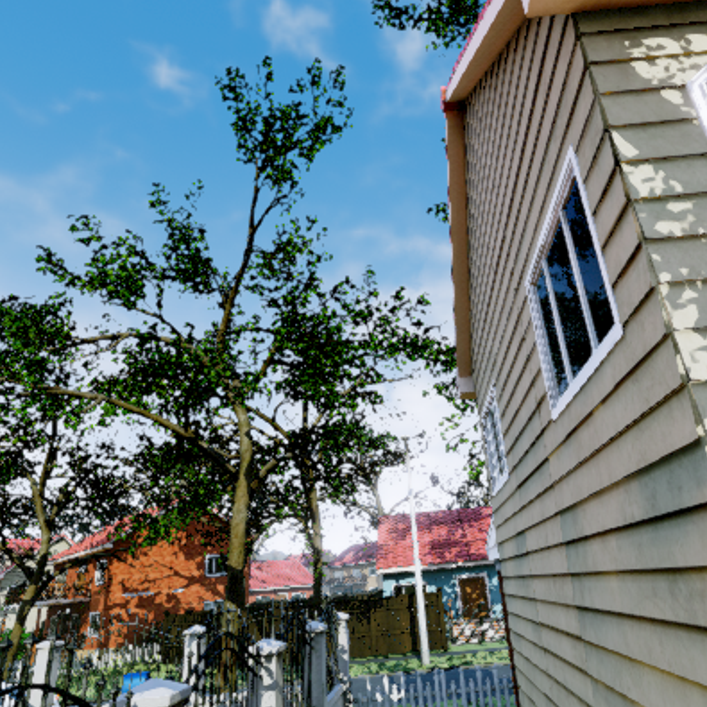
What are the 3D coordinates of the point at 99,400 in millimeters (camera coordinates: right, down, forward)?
(-7284, 1258, 17496)

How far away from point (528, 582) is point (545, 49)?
601 centimetres

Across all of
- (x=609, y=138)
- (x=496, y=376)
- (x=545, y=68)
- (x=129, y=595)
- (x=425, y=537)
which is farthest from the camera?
(x=129, y=595)

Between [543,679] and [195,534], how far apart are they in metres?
39.8

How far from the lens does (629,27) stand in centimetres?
325

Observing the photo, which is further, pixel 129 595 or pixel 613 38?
pixel 129 595

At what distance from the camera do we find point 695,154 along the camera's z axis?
2890 millimetres

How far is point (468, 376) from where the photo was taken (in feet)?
35.9

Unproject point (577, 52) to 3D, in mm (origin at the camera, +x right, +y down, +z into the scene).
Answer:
(1408, -1888, 3346)

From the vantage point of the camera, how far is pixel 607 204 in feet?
10.3

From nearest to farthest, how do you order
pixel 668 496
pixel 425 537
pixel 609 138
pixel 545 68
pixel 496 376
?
pixel 668 496 → pixel 609 138 → pixel 545 68 → pixel 496 376 → pixel 425 537

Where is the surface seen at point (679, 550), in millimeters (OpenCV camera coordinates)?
(1603, 953, 2755)

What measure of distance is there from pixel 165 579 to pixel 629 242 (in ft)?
143

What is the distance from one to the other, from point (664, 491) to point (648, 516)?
30 cm

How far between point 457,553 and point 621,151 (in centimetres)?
3291

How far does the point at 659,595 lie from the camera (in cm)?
308

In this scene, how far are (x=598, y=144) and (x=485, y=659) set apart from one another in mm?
24753

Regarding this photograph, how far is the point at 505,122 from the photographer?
5562 millimetres

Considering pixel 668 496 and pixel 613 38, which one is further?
pixel 613 38

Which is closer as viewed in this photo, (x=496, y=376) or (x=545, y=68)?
(x=545, y=68)

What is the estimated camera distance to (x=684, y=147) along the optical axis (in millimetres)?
2906

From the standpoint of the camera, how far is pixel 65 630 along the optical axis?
44.5m

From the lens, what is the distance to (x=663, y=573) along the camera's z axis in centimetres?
301
